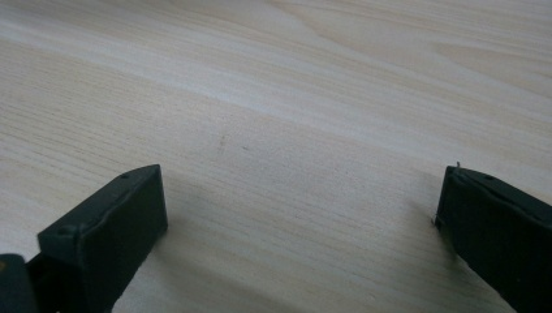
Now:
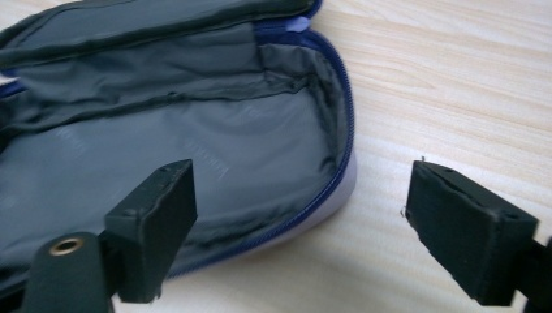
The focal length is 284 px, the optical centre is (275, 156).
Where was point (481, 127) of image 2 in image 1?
out of view
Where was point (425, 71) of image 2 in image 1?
out of view
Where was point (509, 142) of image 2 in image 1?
out of view
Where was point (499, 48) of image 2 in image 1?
out of view
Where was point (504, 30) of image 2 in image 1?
out of view
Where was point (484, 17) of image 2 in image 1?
out of view
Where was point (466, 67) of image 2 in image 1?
out of view
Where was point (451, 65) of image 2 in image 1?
out of view
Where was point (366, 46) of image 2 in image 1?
out of view
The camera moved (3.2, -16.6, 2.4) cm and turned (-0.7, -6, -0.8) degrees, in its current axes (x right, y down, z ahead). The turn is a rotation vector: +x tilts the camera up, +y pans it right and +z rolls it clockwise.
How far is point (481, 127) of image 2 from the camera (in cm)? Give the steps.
In image 1: out of view, so can't triangulate
Estimated depth ≈ 18.1 cm
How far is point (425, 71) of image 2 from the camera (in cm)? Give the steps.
In image 1: out of view, so can't triangulate
Estimated depth ≈ 20.4 cm
